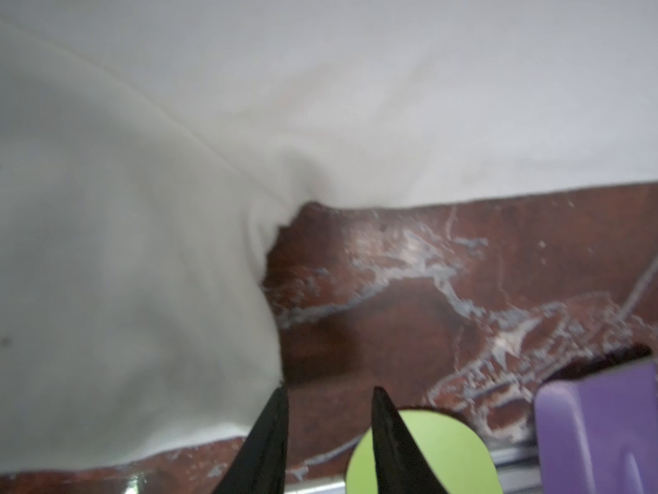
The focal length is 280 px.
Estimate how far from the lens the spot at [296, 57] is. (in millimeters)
approximately 66 mm

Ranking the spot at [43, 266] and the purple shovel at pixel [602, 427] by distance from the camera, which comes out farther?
the purple shovel at pixel [602, 427]

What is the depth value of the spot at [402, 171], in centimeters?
approximately 8.2 cm

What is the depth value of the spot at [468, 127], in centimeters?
approximately 8.0 cm

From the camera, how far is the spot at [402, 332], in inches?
approximately 4.1 in

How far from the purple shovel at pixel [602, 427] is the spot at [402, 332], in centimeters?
approximately 11.3 cm

